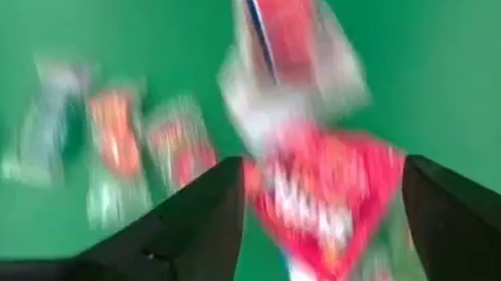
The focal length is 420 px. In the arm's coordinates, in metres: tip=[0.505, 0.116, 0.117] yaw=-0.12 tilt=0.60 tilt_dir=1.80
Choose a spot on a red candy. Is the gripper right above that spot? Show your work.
Red candy: pixel (322, 195)
Spot straight below the gripper: (350, 188)
Gap right in the picture ≈ -0.014 m
Gap up in the picture ≈ -0.003 m
Picture right, in the arm's axes = (cos(yaw), sin(yaw)) = (cos(-0.12), sin(-0.12)) = (0.993, -0.120)
Picture up, in the arm's axes = (-sin(yaw), cos(yaw)) = (0.120, 0.993)
Move = gap right * picture right + gap up * picture up = -0.014 * (0.993, -0.120) + (-0.003) * (0.120, 0.993) = (-0.014, -0.001) m
New position = tip + move = (0.505, 0.116) + (-0.014, -0.001) = (0.491, 0.115) m
Distance to move = sqrt((-0.014)^2 + (-0.001)^2) = 0.014 m
Lined up (within 0.02 m)? 0.014 < 0.02, so yes
